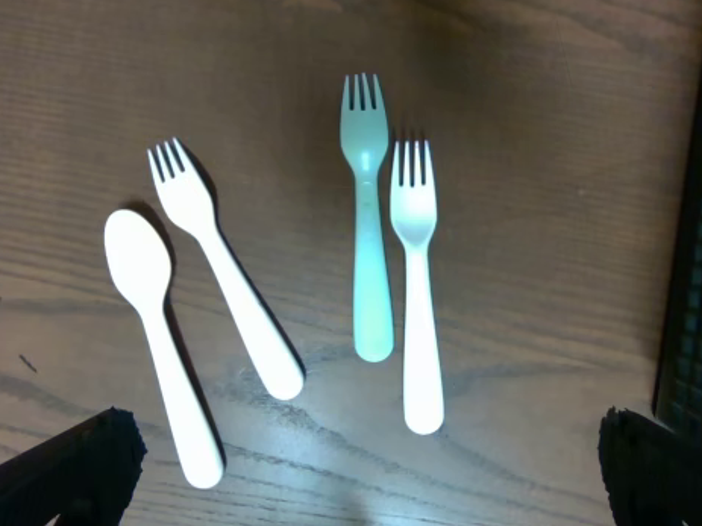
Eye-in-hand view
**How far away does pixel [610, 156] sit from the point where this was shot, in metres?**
0.274

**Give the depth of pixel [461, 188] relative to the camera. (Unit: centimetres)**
27.6

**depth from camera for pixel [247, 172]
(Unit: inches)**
11.0

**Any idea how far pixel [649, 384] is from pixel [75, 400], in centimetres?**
32.9

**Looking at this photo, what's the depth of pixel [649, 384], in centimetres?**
27.6

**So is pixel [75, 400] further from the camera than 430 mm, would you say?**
No

